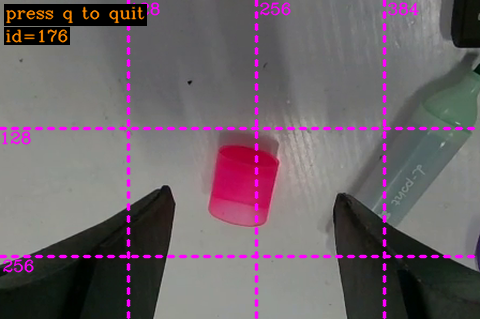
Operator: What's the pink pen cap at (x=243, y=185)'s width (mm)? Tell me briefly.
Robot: Close to 25 mm.
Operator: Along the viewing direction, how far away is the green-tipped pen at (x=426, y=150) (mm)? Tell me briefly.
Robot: 165 mm, roughly.
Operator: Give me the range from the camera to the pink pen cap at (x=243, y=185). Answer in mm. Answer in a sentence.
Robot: The camera is 172 mm from the pink pen cap at (x=243, y=185).
